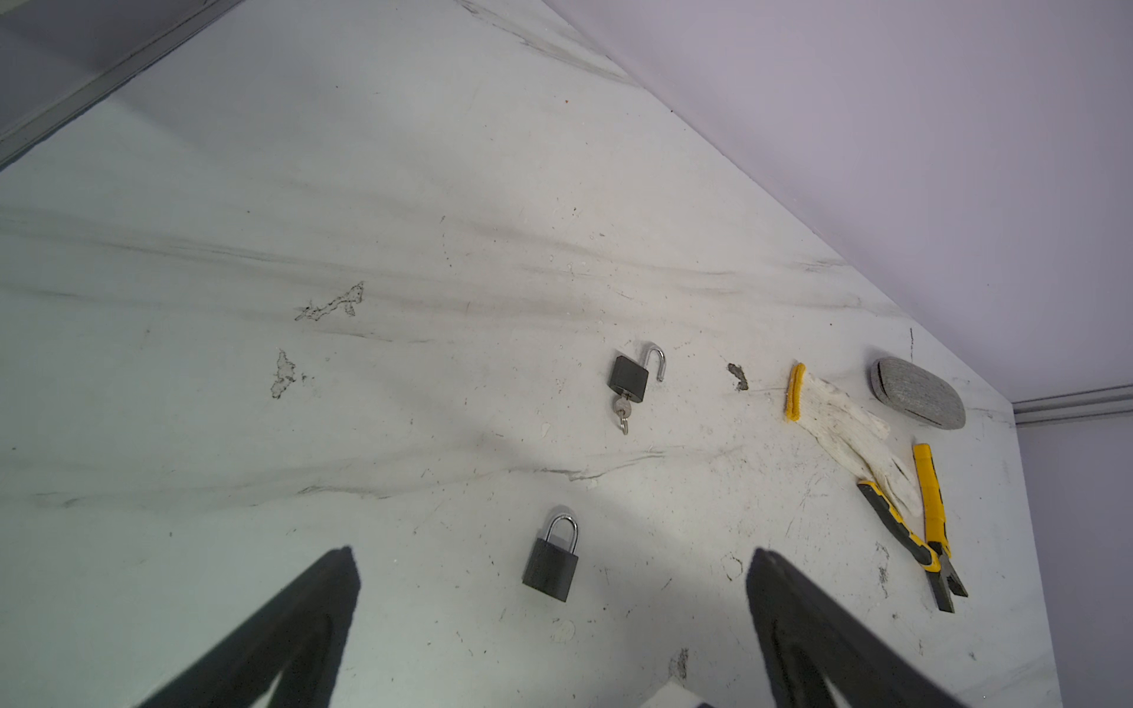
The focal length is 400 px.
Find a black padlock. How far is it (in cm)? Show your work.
Position in the image: (549, 573)
Opposite edges: (533, 547), (577, 562)
Span in pixels = sqrt((577 - 533)**2 + (562 - 547)**2) = 46 px
Physical span ~ 3.3 cm
Distance from the camera = focal length * physical span / span in pixels = 400 * 3.3 / 46 = 28.7 cm
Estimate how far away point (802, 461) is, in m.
0.419
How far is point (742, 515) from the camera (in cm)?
36.5
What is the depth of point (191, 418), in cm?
22.4
